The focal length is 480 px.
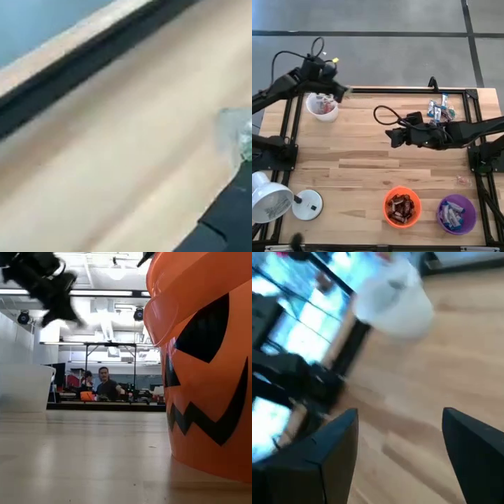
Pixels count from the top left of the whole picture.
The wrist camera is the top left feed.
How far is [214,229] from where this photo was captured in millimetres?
72

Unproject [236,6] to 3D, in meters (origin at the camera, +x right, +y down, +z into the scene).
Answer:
(0.112, -0.122, 0.468)

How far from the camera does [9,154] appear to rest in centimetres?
35.3

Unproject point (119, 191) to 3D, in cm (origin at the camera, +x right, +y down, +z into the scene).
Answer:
(-0.3, 4.7, 35.6)

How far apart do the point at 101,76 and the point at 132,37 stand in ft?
0.153

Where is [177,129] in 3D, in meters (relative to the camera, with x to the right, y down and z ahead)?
(0.043, 0.003, 0.389)

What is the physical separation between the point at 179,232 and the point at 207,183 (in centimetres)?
4.6

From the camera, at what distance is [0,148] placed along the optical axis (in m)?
0.354

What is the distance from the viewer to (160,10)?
1.428ft

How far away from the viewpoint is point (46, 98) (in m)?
0.371

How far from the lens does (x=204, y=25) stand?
1.469 feet

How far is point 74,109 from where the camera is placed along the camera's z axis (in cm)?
37.9

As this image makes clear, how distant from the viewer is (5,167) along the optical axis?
34.8cm

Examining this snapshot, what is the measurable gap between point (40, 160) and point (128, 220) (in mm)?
75

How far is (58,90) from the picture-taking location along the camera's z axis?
376 millimetres

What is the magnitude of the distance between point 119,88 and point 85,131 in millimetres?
48
